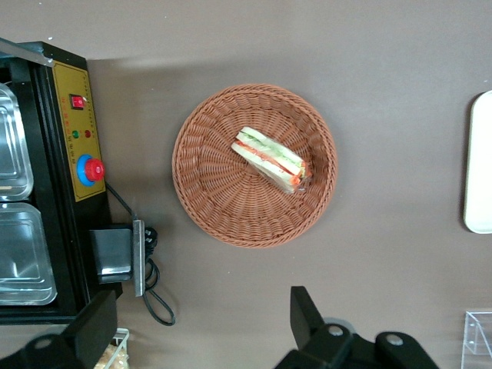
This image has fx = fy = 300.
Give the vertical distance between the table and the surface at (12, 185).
Approximately 13.6 centimetres.
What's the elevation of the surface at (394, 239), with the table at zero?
Approximately 0.0 centimetres.
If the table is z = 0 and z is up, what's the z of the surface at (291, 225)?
Approximately 4.6 centimetres.
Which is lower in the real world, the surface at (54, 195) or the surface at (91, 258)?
The surface at (91, 258).
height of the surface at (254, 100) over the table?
Approximately 3.3 centimetres.
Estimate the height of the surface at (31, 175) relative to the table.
Approximately 13.5 centimetres.
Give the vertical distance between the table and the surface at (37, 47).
Approximately 14.4 centimetres.
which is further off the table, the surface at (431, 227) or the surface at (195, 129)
The surface at (195, 129).
